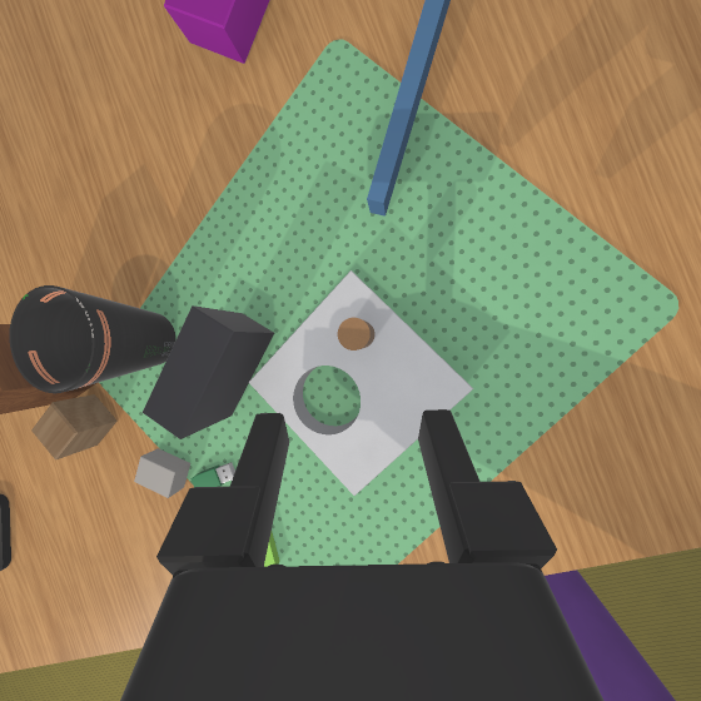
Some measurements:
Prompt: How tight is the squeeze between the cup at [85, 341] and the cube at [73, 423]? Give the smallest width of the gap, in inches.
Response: 2.0

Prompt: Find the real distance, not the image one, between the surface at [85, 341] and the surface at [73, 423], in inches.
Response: 2.6

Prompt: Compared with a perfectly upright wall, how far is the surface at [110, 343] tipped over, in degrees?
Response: 8

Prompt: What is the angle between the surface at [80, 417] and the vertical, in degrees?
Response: 0

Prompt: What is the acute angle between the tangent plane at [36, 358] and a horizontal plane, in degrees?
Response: 82

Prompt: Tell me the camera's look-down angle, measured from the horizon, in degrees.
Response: 79

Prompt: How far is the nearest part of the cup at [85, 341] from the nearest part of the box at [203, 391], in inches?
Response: 1.2

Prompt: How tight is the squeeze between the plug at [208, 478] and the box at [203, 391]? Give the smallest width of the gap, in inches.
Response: 1.4

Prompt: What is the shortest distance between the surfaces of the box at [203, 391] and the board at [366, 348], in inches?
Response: 0.3

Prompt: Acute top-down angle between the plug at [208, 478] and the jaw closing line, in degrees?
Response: 22

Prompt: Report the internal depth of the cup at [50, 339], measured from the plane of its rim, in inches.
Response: 2.5

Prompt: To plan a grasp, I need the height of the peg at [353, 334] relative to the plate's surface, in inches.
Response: 1.1

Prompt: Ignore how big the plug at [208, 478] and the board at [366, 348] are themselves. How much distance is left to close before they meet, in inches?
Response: 2.5

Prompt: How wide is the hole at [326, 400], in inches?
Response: 1.8

